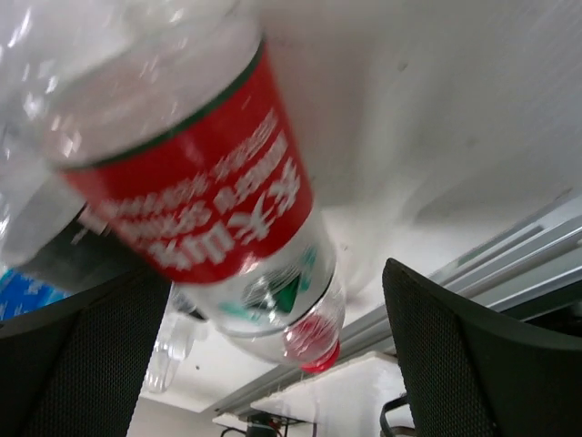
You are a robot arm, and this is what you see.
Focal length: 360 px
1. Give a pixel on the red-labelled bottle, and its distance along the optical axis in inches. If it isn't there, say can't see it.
(196, 182), 3.3 in
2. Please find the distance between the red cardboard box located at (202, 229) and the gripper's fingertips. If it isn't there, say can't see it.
can't see it
